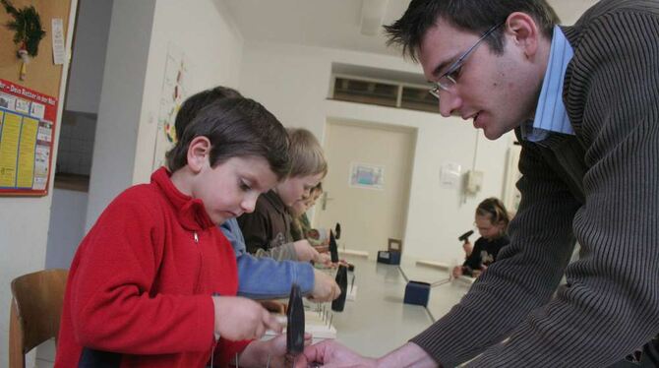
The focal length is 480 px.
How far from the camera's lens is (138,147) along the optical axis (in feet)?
9.99

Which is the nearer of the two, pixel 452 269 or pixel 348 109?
pixel 452 269

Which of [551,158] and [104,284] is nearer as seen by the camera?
[104,284]

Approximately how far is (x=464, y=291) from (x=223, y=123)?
7.07ft

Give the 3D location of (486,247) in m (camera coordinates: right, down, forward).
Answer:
(1.19, 0.48, 3.69)

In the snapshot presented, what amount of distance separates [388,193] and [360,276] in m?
3.32

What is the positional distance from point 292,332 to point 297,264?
59 cm

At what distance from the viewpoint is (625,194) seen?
1.86 ft

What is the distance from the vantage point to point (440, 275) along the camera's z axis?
11.5 ft

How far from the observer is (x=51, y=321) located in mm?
1334

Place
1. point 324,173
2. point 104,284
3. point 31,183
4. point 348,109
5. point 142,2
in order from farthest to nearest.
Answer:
point 348,109
point 142,2
point 324,173
point 31,183
point 104,284

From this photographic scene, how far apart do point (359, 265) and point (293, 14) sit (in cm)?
274

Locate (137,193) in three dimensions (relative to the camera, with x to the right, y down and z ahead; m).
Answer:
(-0.36, 0.02, 0.90)

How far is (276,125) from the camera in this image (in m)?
1.07

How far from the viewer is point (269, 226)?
6.57 feet

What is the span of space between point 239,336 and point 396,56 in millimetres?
5320

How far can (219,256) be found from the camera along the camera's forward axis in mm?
1125

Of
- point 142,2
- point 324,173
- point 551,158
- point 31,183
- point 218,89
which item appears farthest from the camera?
point 142,2

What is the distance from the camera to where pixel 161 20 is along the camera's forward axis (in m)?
3.21

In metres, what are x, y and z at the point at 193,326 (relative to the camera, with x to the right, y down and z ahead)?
(-0.23, 0.24, 0.82)

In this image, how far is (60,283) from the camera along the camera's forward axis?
1397 mm

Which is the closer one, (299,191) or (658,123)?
(658,123)

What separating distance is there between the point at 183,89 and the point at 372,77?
9.41 feet
